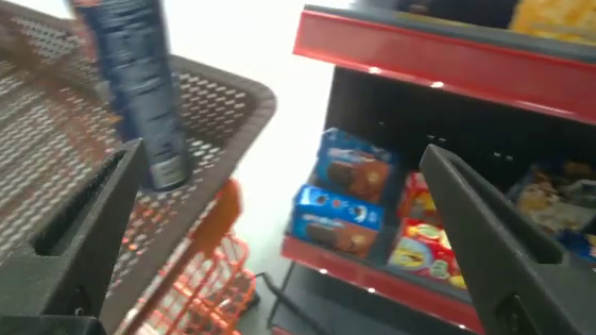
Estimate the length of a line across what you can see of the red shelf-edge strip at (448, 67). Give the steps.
Real size ≈ 4.1 cm
Edges: (444, 89), (454, 38)
Size in the image = √((454 − 444)² + (89 − 38)²) = 52 px
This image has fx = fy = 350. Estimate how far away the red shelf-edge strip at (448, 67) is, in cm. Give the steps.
Depth = focal length × real size / size in the image = 350 × 4.1 / 52 = 27.6 cm
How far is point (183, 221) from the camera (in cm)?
24.4
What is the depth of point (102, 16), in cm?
20.1
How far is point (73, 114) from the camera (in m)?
0.425
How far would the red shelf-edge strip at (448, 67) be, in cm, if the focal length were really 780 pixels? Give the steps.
Depth = focal length × real size / size in the image = 780 × 4.1 / 52 = 61.5 cm
